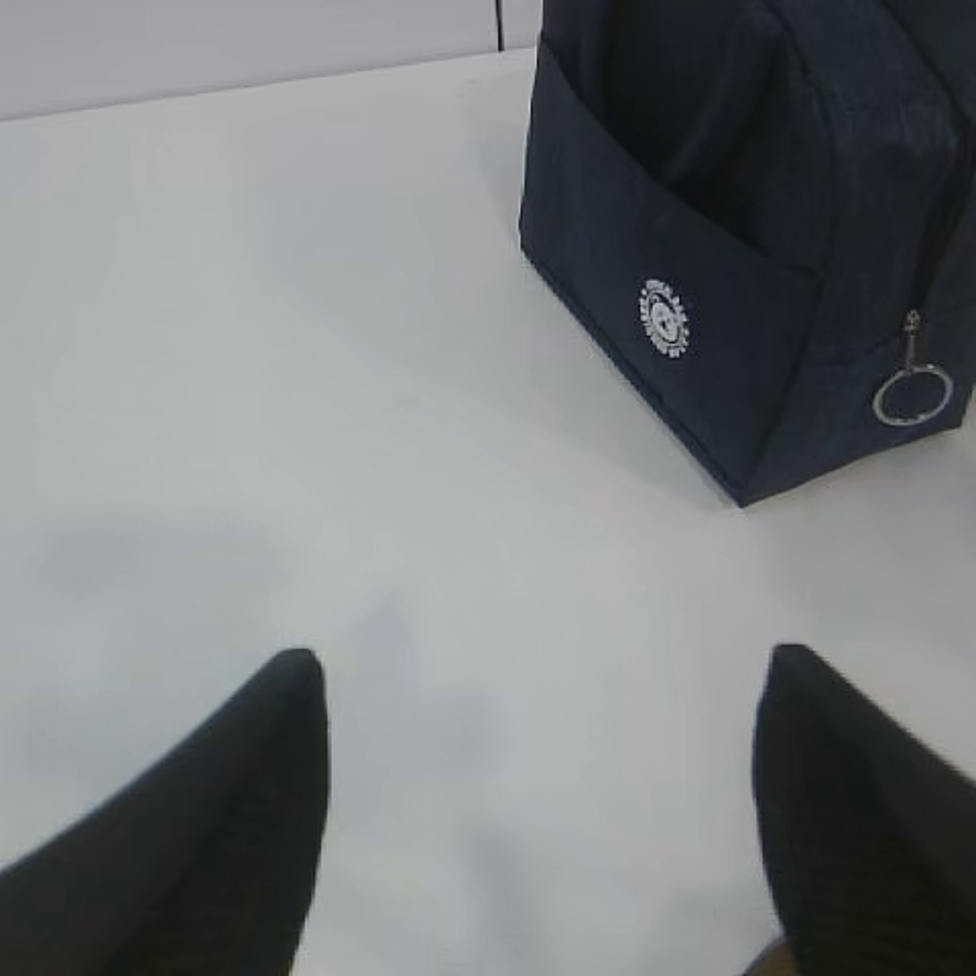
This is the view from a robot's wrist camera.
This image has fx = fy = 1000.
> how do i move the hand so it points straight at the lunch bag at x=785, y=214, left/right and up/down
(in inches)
Right by 3.6 inches, then up by 1.0 inches
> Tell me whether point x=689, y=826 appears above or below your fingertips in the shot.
Below
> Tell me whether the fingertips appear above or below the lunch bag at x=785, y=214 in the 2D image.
Below
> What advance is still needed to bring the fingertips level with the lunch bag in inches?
About 10.3 inches
